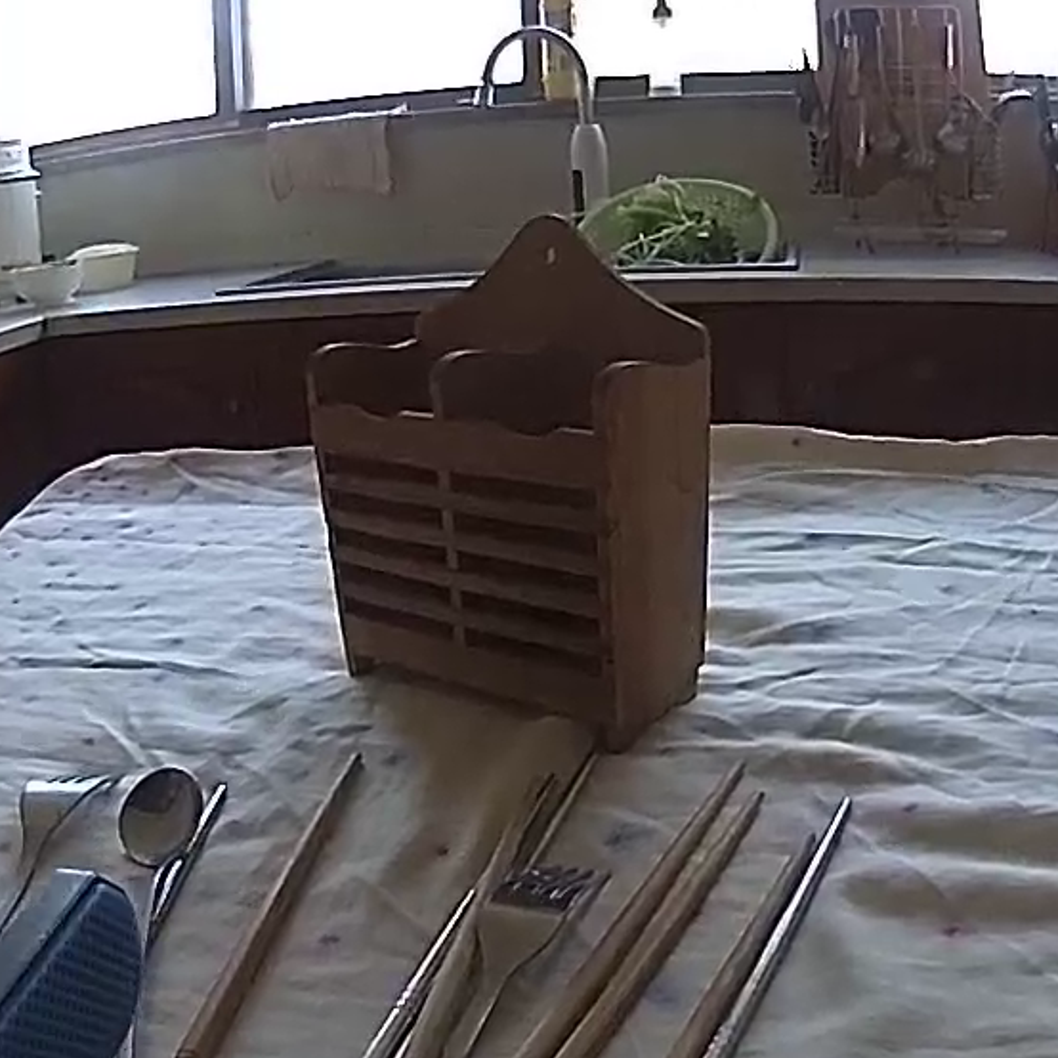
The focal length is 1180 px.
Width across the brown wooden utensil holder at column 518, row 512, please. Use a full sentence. Measured across, the brown wooden utensil holder at column 518, row 512 comes to 0.159 metres.
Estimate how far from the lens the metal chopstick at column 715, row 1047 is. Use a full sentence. In camera coordinates, the metal chopstick at column 715, row 1047 has a depth of 0.272 metres.
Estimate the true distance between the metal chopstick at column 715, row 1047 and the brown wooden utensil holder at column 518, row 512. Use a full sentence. Between the metal chopstick at column 715, row 1047 and the brown wooden utensil holder at column 518, row 512, the distance is 0.209 metres.
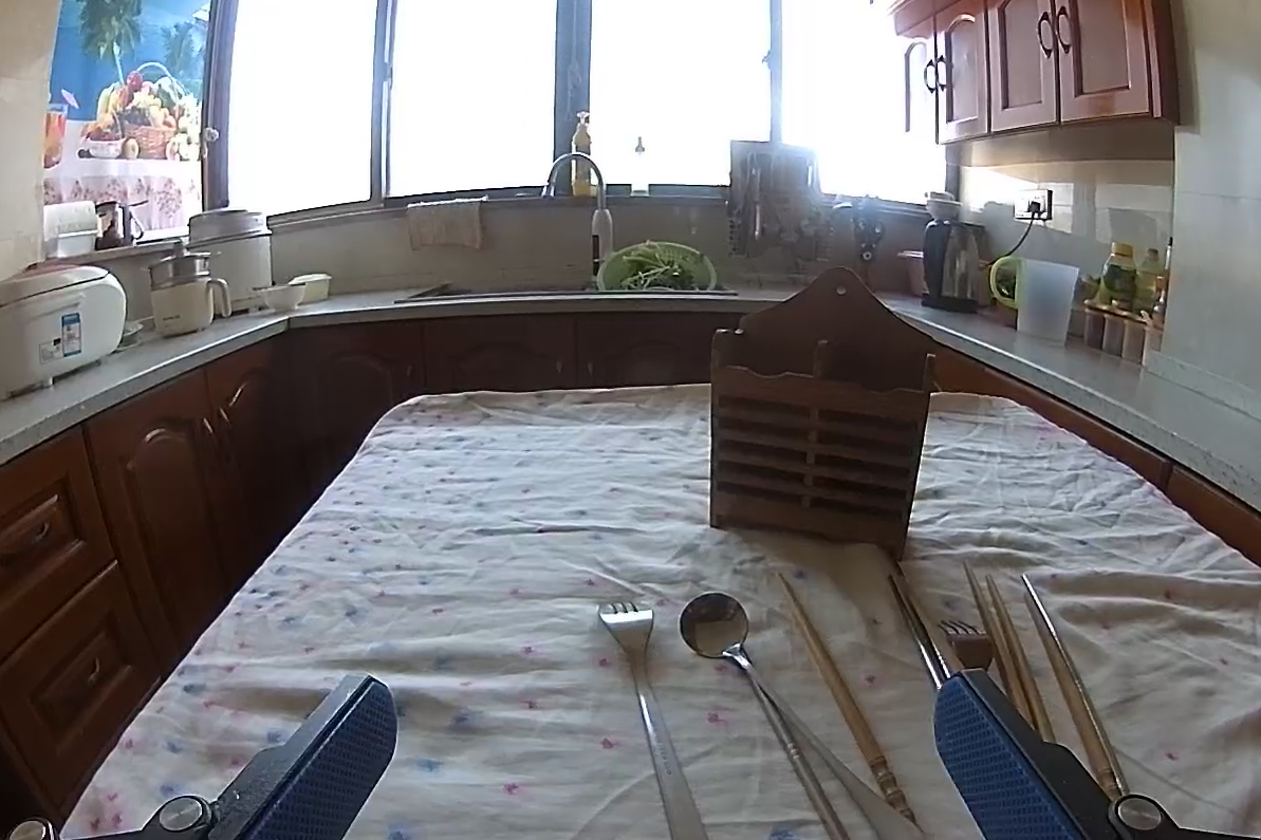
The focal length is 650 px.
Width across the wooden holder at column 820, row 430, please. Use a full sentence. Measured across, the wooden holder at column 820, row 430 comes to 0.145 metres.
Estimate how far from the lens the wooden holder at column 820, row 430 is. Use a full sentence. In camera coordinates, the wooden holder at column 820, row 430 has a depth of 0.418 metres.
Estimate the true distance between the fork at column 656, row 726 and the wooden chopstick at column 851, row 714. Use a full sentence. Between the fork at column 656, row 726 and the wooden chopstick at column 851, row 714, the distance is 0.091 metres.
